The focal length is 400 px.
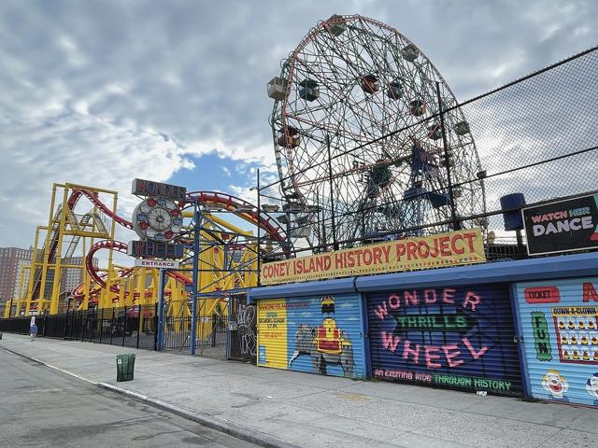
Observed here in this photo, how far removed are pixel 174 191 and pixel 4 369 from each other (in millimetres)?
10641

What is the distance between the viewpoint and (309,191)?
26.7 metres

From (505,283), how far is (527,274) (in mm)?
590

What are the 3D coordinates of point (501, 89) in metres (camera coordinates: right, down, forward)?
(4.64, -3.09, 9.06)

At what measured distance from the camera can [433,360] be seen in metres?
9.38

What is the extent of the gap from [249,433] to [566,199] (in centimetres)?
747

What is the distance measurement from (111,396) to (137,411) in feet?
7.84

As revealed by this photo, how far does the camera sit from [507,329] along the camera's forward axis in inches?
332

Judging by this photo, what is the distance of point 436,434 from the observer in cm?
598

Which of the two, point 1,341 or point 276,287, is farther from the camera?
point 1,341

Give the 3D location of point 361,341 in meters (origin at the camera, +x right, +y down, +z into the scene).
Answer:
(1.71, 3.22, 10.87)

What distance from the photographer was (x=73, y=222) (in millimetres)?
46500

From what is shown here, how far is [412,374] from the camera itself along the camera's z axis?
9.75 m

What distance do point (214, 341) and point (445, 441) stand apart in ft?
56.6

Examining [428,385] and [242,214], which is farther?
[242,214]

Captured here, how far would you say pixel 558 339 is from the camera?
7672 mm

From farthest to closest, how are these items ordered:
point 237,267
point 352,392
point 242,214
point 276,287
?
point 242,214 > point 237,267 > point 276,287 > point 352,392

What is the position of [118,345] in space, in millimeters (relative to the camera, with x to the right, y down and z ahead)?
(-11357, 7659, 24844)

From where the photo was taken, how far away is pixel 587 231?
25.1 feet

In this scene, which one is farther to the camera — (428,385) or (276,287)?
(276,287)

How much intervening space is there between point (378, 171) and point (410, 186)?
3831mm

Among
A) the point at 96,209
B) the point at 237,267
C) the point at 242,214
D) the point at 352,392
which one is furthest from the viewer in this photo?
the point at 96,209

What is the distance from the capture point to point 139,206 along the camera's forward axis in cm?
1975
